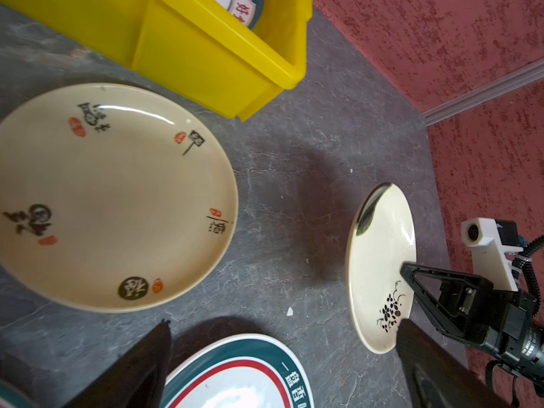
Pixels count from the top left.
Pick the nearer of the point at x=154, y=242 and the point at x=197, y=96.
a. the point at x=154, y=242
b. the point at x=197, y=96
a. the point at x=154, y=242
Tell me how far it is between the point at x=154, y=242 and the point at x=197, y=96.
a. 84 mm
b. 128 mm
b. 128 mm
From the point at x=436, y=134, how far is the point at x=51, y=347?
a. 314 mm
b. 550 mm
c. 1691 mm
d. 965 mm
d. 965 mm
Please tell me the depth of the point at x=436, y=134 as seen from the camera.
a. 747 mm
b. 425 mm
a. 747 mm
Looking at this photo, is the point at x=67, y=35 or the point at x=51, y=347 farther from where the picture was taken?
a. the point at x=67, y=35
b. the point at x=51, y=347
a. the point at x=67, y=35
